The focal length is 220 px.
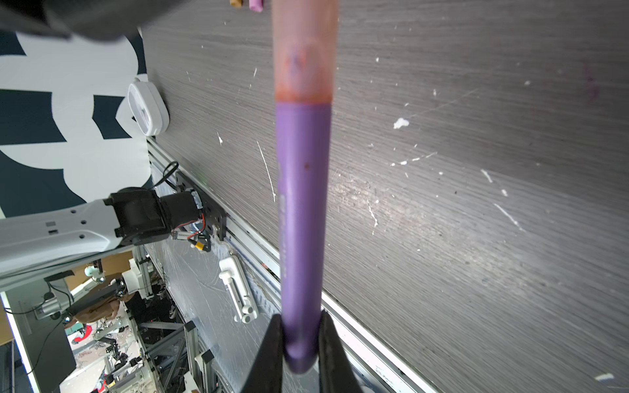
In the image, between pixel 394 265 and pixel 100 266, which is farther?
pixel 100 266

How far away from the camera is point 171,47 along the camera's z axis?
39.5cm

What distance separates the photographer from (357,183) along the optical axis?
0.676ft

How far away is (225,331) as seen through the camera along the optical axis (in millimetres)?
532

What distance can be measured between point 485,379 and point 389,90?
22.1 cm

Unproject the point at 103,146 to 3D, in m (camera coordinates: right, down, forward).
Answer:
(-0.504, -0.124, 0.561)

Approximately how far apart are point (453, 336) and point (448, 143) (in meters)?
0.144

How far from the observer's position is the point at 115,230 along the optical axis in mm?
337

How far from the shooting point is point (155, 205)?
387mm

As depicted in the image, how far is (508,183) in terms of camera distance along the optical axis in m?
0.136

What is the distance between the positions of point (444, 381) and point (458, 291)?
0.282 feet

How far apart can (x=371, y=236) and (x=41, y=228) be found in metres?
0.414

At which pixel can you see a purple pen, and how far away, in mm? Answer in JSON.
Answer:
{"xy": [302, 204], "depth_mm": 61}

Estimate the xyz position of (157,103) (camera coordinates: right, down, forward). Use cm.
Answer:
(-30.0, -18.6, 46.0)

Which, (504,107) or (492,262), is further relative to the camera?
(492,262)

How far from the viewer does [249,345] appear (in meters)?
0.453

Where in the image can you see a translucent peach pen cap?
(304, 51)

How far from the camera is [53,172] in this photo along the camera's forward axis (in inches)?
20.15

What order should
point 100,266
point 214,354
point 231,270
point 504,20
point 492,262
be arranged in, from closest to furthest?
point 504,20
point 492,262
point 231,270
point 214,354
point 100,266
